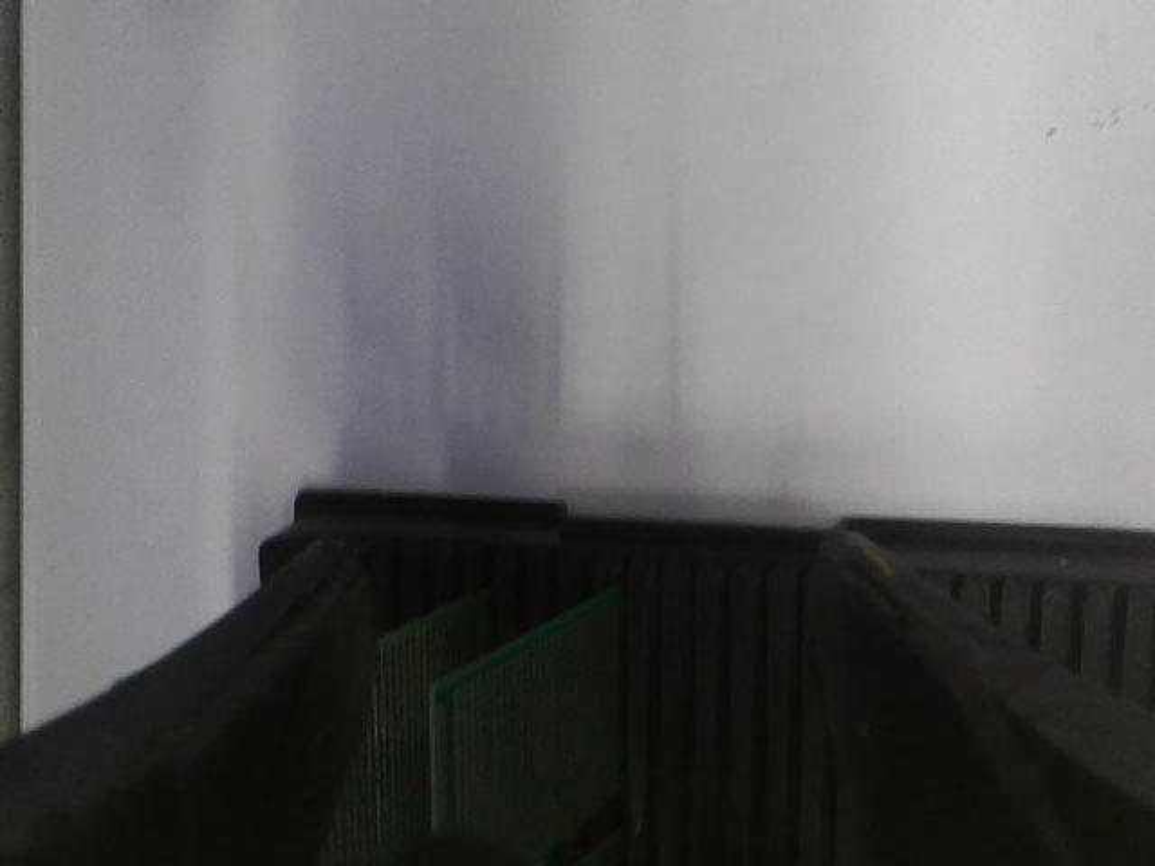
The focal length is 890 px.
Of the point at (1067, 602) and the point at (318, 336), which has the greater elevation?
The point at (1067, 602).
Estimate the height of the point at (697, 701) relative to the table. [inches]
1.2 inches.
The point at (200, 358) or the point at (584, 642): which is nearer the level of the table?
The point at (200, 358).
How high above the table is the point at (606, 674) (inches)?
1.4 inches.
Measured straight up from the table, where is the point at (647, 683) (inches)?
1.3 inches.
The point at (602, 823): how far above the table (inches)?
1.4 inches.
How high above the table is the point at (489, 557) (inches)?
1.2 inches.
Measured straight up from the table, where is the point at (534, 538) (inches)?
1.0 inches.
